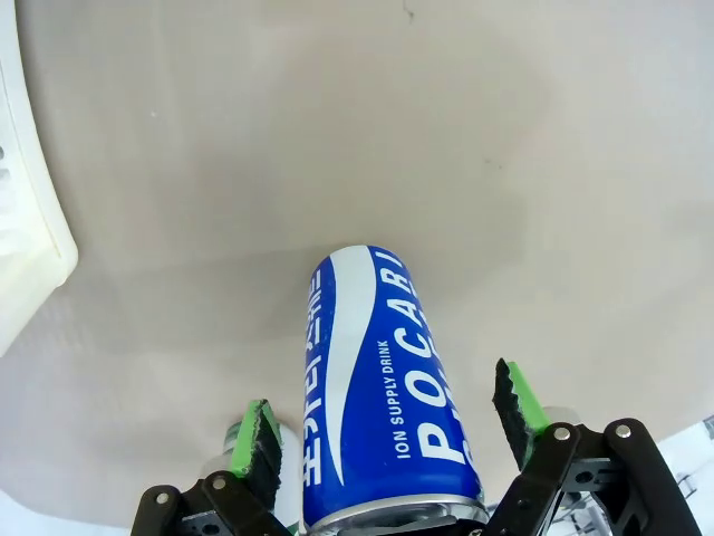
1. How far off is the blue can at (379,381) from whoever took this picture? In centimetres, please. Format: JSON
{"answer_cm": 10.7}
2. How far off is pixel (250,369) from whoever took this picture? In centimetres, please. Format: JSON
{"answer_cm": 23.0}
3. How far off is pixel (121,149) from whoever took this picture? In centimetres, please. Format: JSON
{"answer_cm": 15.8}
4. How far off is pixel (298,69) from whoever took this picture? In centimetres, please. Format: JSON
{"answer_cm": 14.9}
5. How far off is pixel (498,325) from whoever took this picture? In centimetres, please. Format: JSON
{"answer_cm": 22.7}
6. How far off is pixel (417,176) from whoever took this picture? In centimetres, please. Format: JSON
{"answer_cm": 17.8}
